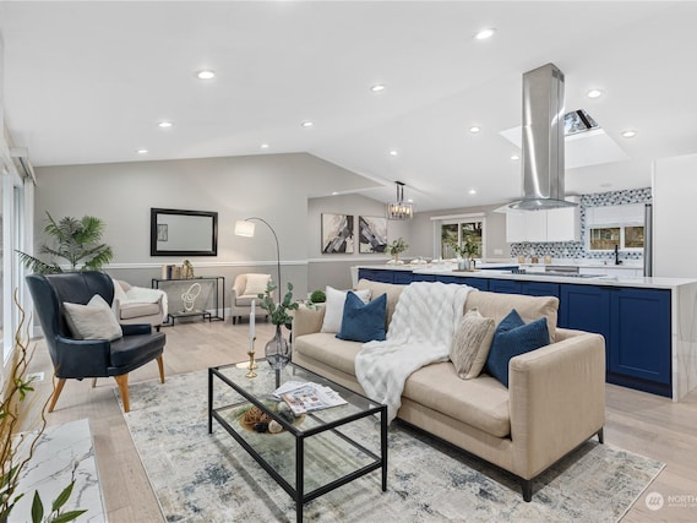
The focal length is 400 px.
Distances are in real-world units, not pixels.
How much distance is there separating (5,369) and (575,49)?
5.58 meters

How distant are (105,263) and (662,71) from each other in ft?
22.8

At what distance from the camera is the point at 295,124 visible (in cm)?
512

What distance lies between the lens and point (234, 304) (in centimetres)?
613

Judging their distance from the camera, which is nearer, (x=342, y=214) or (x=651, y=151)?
(x=651, y=151)

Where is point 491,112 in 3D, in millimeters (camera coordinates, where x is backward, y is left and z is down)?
(-4859, -1719, -1795)

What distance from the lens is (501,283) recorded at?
427 cm

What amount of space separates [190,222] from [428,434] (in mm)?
5367

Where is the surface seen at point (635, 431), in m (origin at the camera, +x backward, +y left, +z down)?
(-2.57, -1.81, 1.08)

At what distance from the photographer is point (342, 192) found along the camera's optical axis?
8.12 meters

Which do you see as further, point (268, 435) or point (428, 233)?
point (428, 233)

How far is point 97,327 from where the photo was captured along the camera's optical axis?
117 inches

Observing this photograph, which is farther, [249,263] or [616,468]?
[249,263]

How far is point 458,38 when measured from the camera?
306cm

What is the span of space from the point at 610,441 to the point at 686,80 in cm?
342

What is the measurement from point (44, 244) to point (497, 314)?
5.88m

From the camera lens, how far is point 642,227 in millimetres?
6439

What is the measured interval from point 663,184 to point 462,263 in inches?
88.8

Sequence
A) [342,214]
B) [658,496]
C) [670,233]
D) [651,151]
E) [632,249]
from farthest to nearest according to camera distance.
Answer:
[342,214], [632,249], [651,151], [670,233], [658,496]

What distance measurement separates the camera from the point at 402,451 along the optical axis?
7.54 ft

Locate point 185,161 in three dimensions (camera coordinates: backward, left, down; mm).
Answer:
(-6522, 2651, -1633)

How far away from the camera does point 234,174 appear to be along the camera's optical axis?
6893 millimetres

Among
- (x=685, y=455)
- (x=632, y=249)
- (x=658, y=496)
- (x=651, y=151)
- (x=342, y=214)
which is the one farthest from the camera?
(x=342, y=214)
